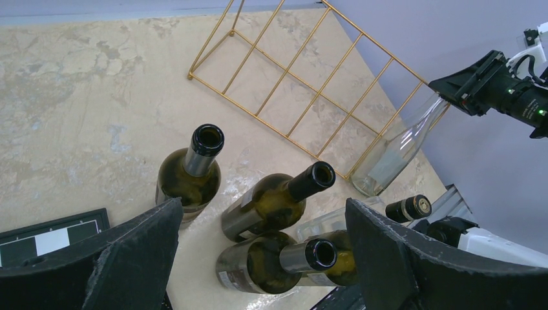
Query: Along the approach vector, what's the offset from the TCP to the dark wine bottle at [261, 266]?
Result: 1.5 in
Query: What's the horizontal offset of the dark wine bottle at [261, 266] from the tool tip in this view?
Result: Left by 0.5 in
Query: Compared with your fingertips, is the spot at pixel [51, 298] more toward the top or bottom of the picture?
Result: Bottom
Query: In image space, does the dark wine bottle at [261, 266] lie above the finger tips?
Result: No
